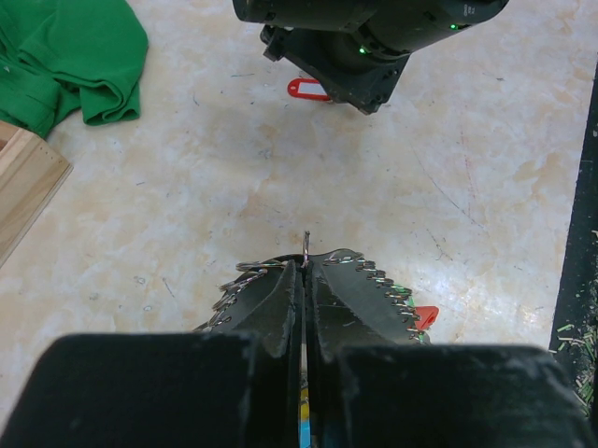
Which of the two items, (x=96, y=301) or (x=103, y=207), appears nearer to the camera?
(x=96, y=301)

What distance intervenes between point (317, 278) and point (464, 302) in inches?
7.92

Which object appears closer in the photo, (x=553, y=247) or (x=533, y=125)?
(x=553, y=247)

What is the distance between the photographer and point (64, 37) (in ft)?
1.211

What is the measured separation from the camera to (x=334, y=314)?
9.3 centimetres

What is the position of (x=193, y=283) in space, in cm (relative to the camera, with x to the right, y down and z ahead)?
(-8.8, 4.7, 29.4)

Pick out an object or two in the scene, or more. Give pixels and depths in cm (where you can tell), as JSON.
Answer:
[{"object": "keyring", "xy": [306, 241]}, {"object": "green cloth", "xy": [65, 47], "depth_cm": 36.8}]

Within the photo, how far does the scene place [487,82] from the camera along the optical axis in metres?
0.361

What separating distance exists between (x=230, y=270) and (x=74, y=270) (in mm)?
132

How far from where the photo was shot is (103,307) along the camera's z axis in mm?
288

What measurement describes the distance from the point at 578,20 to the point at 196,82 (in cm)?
41.3

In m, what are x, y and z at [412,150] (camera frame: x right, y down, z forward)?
(0.100, -0.068, 0.334)

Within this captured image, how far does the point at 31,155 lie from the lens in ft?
0.974

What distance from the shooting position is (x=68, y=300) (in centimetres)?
29.2

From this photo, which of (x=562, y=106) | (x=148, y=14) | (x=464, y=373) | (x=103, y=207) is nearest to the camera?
(x=464, y=373)

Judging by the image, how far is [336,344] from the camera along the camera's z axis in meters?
0.073

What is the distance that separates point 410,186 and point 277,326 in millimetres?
262

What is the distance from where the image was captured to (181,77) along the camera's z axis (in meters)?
0.379
